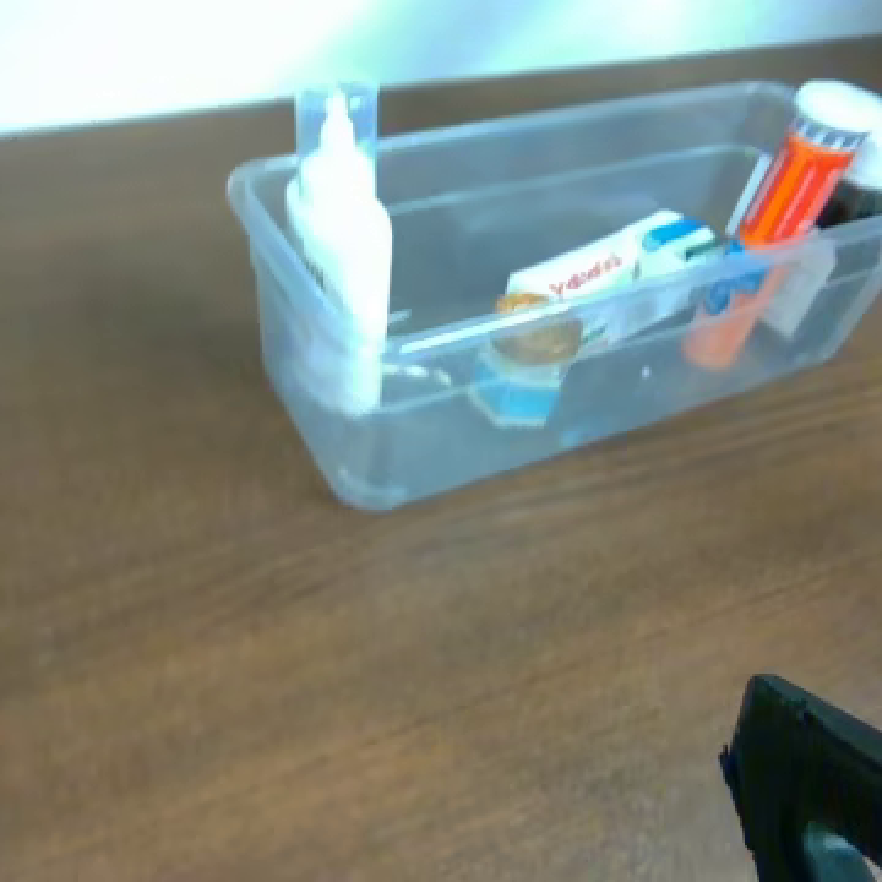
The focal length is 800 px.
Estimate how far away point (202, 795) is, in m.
0.255
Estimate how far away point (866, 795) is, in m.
0.071
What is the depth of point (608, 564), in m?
0.327
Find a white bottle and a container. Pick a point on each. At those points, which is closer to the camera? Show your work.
White bottle: pixel (339, 219), depth ≈ 30.3 cm
Container: pixel (508, 187), depth ≈ 40.0 cm
Compare the depths: 30.3 < 40.0
Answer: white bottle
